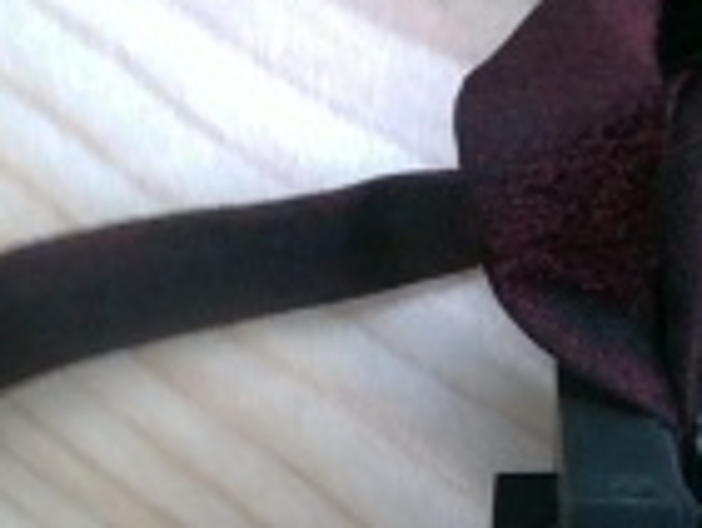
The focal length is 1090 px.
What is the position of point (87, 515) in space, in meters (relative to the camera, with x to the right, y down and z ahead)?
(-0.026, 0.026, 0.117)

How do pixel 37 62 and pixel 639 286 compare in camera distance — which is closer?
pixel 639 286

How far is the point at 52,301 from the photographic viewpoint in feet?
0.391

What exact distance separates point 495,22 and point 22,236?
0.186ft

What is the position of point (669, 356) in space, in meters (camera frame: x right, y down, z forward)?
(0.026, 0.007, 0.085)

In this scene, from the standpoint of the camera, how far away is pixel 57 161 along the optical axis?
128 millimetres

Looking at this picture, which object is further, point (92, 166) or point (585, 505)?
point (92, 166)

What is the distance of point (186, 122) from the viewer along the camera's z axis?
127mm

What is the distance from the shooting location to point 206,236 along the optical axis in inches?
4.69

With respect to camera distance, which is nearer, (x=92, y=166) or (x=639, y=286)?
(x=639, y=286)

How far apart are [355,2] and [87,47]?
3.0cm

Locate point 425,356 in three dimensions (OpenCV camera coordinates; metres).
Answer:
(0.008, 0.010, 0.116)

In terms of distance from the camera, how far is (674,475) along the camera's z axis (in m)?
0.075

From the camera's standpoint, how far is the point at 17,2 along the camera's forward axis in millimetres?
134

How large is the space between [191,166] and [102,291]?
1.7 cm

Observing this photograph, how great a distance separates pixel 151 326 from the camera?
12.0 cm

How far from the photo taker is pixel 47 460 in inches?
4.69

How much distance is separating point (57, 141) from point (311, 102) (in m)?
0.028

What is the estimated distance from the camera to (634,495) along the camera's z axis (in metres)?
0.072
